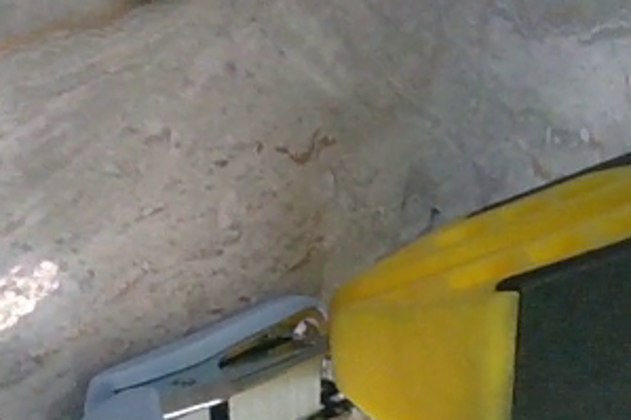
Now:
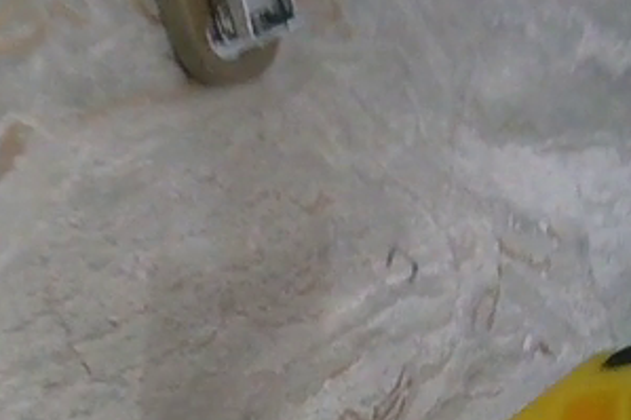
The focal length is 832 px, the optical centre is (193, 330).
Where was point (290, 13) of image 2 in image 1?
out of view
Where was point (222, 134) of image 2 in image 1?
[176, 68]
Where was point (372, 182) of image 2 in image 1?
[382, 109]
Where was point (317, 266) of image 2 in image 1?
[313, 232]
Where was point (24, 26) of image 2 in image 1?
out of view
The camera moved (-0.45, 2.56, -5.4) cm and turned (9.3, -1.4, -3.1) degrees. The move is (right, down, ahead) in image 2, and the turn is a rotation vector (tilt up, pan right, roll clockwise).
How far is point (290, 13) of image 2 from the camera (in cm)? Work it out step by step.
Match in image 1: out of view, so can't triangulate
Depth by eye ≈ 17.9 cm
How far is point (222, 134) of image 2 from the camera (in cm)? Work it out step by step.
Match in image 1: (176, 68)
Lens distortion: small
Without the rotation = (176, 68) rotated by (-9.3, 1.4, 3.1) degrees = (207, 210)
Parallax in y = 210 - 134 = 76 px
Pixels from centre = 210 - 330 = -120 px
Depth = (focal length · move down - pixels from centre · move ahead) / parallax = (832 · 2.56 - (-120) · (-5.4)) / 76 = (2129.92 - 648) / 76 = 1481.92 / 76 = 19.5 cm
